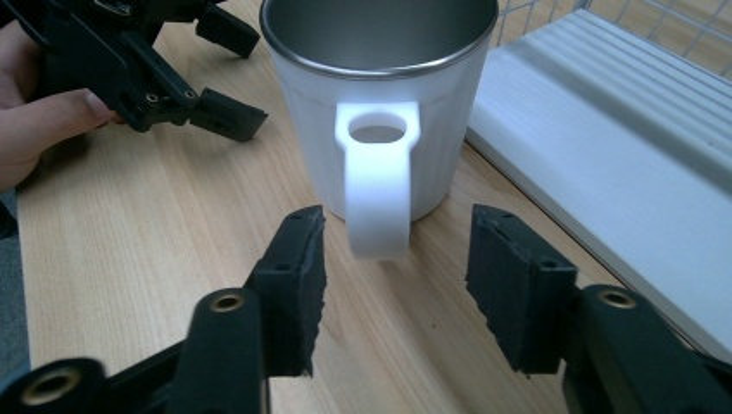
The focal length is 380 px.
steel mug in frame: yes
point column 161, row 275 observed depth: 7.5 inches
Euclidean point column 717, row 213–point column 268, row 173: 9.1 inches
